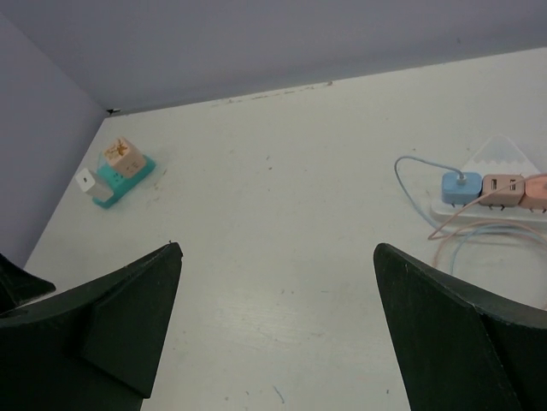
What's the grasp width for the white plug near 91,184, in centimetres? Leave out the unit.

4.2

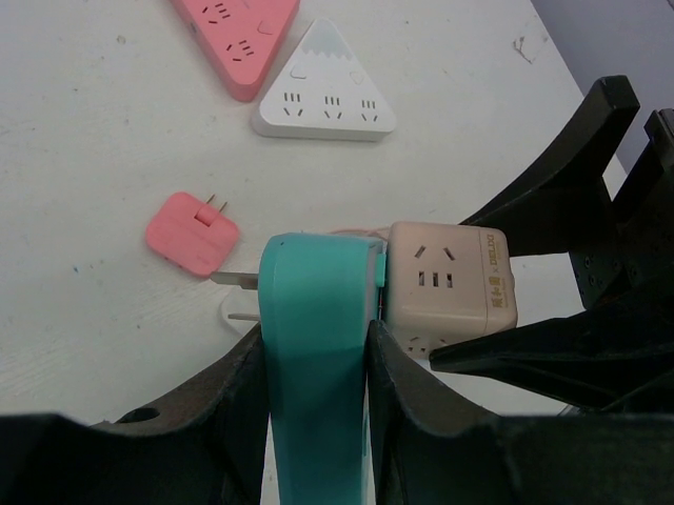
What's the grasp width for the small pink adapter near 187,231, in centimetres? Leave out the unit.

6.4

